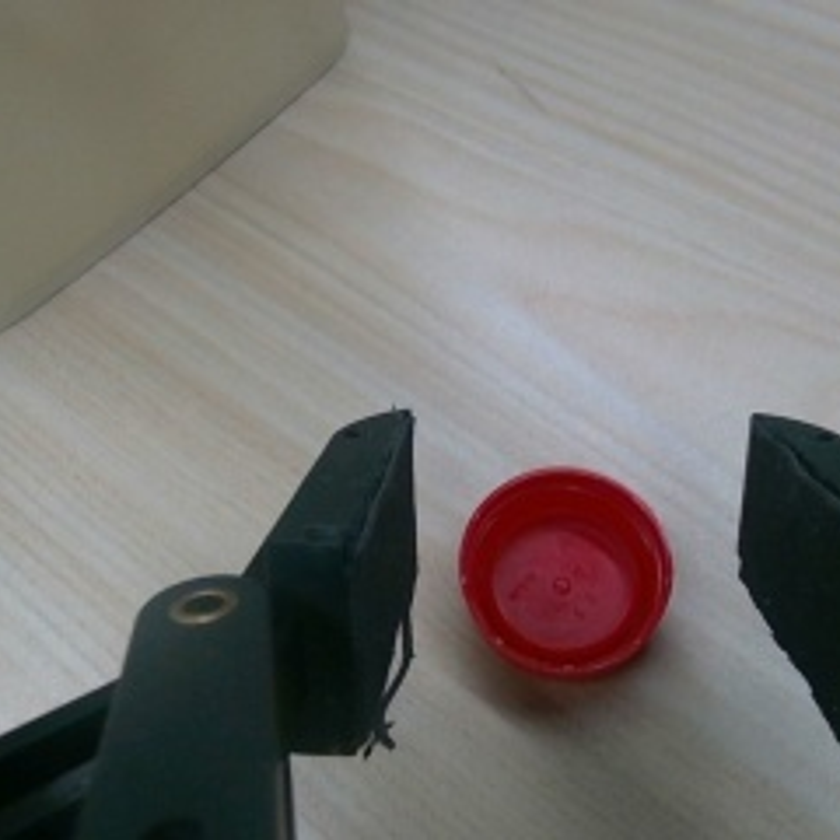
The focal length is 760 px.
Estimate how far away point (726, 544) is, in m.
0.131
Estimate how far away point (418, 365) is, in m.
0.150
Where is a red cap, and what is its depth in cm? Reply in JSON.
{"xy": [561, 558], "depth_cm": 12.7}
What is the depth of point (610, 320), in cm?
15.5
